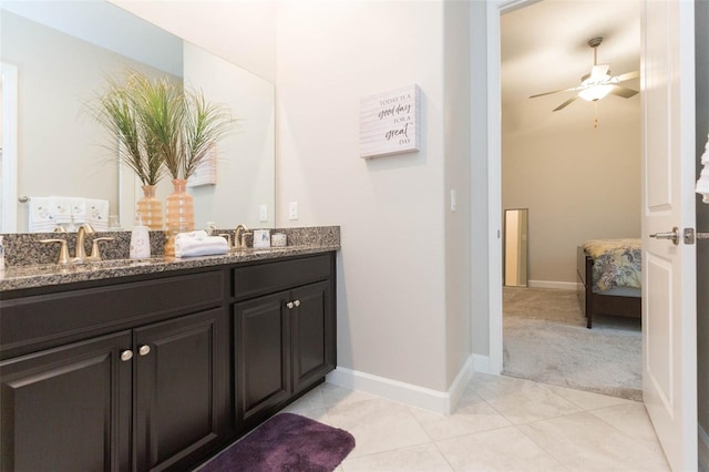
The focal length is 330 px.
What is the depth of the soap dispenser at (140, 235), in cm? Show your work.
Edge pixels: (137, 211), (136, 260)
True size ≈ 21.4 cm
Size in pixels = sqrt((137 - 136)^2 + (260 - 211)^2) = 49 px
Depth = focal length * true size / size in pixels = 330 * 21.4 / 49 = 144.1 cm
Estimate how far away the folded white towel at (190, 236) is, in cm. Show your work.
Edge pixels: (175, 236), (209, 235)
True size ≈ 14.8 cm
Size in pixels = sqrt((209 - 175)^2 + (236 - 235)^2) = 34 px
Depth = focal length * true size / size in pixels = 330 * 14.8 / 34 = 143.6 cm
